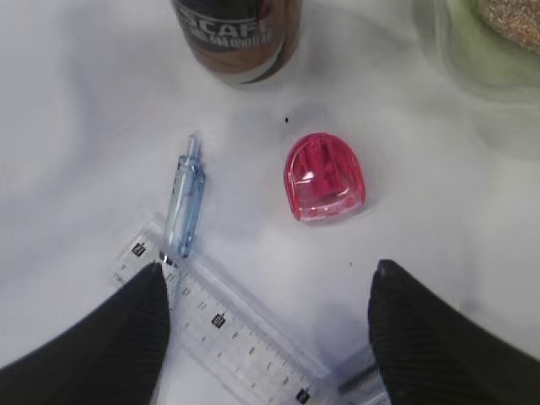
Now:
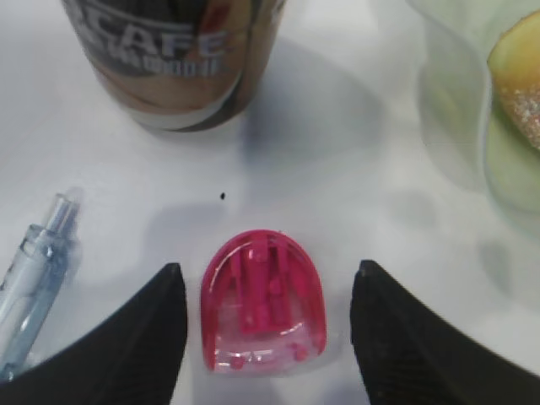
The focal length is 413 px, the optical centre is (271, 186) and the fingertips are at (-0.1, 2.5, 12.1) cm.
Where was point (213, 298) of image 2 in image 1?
[293, 178]
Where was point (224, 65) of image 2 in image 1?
[274, 34]
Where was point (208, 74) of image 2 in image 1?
[266, 41]
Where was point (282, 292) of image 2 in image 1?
[334, 170]
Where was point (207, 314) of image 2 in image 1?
[291, 188]
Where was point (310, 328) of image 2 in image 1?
[354, 188]
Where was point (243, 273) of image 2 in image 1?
[308, 162]
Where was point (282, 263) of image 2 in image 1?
[331, 152]
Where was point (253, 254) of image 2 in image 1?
[312, 149]
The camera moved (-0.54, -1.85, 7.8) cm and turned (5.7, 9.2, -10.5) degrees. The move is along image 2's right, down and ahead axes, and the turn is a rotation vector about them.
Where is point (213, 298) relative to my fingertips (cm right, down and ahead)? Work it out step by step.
In image 1: (293, 178)
Lens distortion: small
With the camera's turn undone = (293, 178) rotated by (-5.7, -9.2, 10.5) degrees = (224, 217)
Disparity in y = 217 - 298 = -81 px
Pixels from centre = 217 - 186 = 31 px
Depth = (focal length × move down - pixels from centre × move ahead) / disparity = (413 × (-1.85) - 31 × 7.8) / (-81) = (-764.05 - 241.8) / (-81) = -1005.85 / (-81) = 12.4 cm
Right of the camera = (x - centre x) × depth / focal length = (213 - 271) × 12.4 / 413 = -1.7 cm
Down from the camera = (y - centre y) × depth / focal length = (298 - 186) × 12.4 / 413 = 3.4 cm
Offset = (right, down, depth) - fingertips = (-1.7, 3.4, 12.4) - (-0.1, 2.5, 12.1) = (-1.6, 0.9, 0.3) cm
Between the fingers? yes
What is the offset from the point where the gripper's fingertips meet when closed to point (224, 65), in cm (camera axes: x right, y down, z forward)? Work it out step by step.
In image 1: (274, 34)
Lens distortion: small
With the camera's turn undone = (274, 34) rotated by (-5.7, -9.2, 10.5) degrees = (232, 75)
Disparity in y = 75 - 65 = 10 px
Pixels from centre = 75 - 186 = -111 px
Depth = (focal length × move down - pixels from centre × move ahead) / disparity = (413 × (-1.85) - (-111) × 7.8) / 10 = (-764.05 - (-865.8)) / 10 = 101.75 / 10 = 10.2 cm
Right of the camera = (x - centre x) × depth / focal length = (224 - 271) × 10.2 / 413 = -1.2 cm
Down from the camera = (y - centre y) × depth / focal length = (65 - 186) × 10.2 / 413 = -3.0 cm
Offset = (right, down, depth) - fingertips = (-1.2, -3.0, 10.2) - (-0.1, 2.5, 12.1) = (-1.1, -5.5, -1.9) cm
Between the fingers? no
